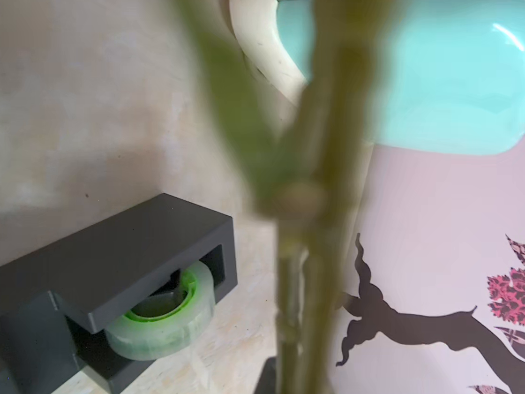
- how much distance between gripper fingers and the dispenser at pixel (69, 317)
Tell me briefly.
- I estimate 9.4 centimetres.
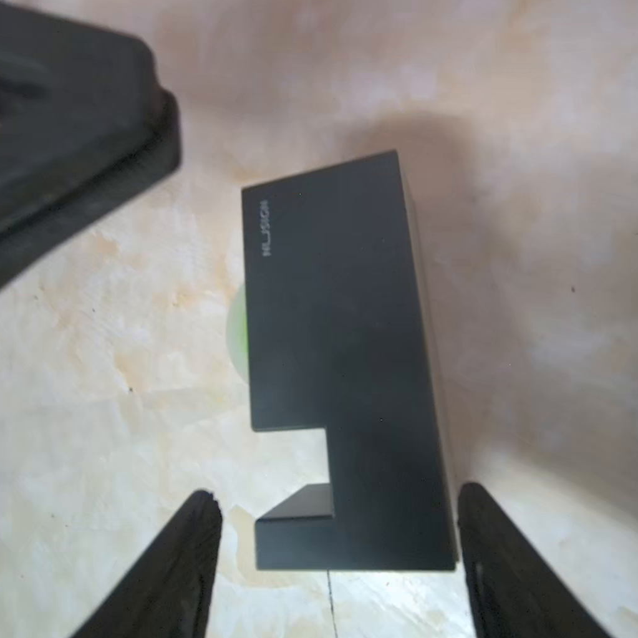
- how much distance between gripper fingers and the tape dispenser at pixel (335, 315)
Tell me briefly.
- I estimate 5.2 centimetres.
